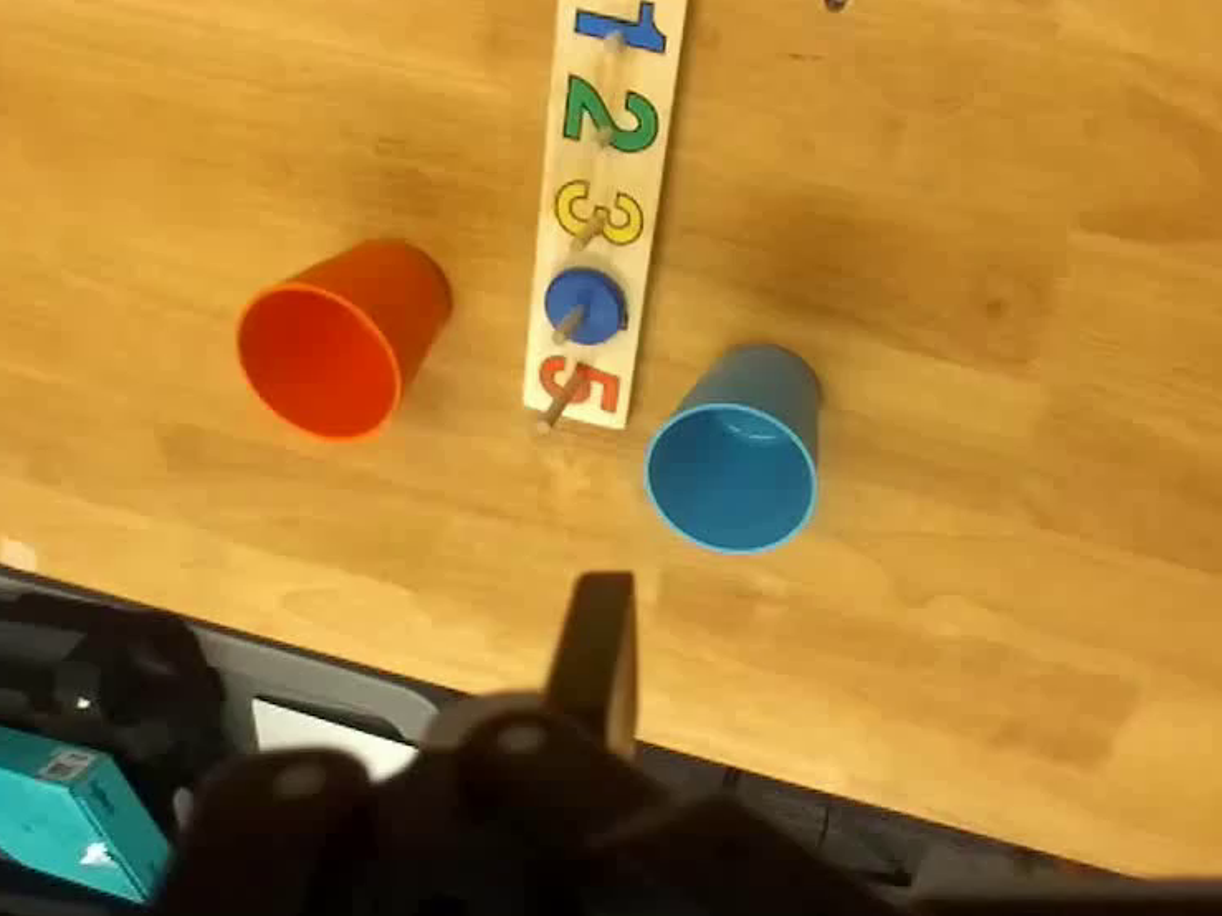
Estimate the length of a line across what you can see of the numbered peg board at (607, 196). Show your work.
Real size ~ 5.4 cm
Endpoints: (542, 189), (658, 203)
Apparent size = sqrt((658 - 542)**2 + (203 - 189)**2) = 117 px
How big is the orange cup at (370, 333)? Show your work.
Real size ~ 9.8 cm
Endpoints: (257, 391), (448, 295)
Apparent size = sqrt((448 - 257)**2 + (391 - 295)**2) = 214 px
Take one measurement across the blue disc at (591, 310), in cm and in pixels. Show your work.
Real size ~ 3.7 cm
Endpoints: (557, 276), (614, 333)
Apparent size = sqrt((614 - 557)**2 + (333 - 276)**2) = 81 px
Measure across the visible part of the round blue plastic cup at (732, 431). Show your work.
Real size ~ 9.2 cm
Endpoints: (728, 553), (735, 351)
Apparent size = sqrt((735 - 728)**2 + (553 - 351)**2) = 202 px
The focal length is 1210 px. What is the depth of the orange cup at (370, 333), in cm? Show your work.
Depth = focal length * real size / apparent size = 1210 * 9.8 / 214 = 55.4 cm
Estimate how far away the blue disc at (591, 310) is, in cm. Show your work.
Depth = focal length * real size / apparent size = 1210 * 3.7 / 81 = 55.3 cm
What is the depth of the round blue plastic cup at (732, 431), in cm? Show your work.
Depth = focal length * real size / apparent size = 1210 * 9.2 / 202 = 55.1 cm
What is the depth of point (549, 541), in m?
0.676
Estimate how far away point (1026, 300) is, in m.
0.550
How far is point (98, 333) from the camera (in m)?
0.656
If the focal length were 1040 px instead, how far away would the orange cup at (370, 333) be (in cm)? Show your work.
Depth = focal length * real size / apparent size = 1040 * 9.8 / 214 = 47.6 cm
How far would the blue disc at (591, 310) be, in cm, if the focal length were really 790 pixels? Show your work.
Depth = focal length * real size / apparent size = 790 * 3.7 / 81 = 36.1 cm
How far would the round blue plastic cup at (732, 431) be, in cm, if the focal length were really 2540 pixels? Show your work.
Depth = focal length * real size / apparent size = 2540 * 9.2 / 202 = 115.7 cm
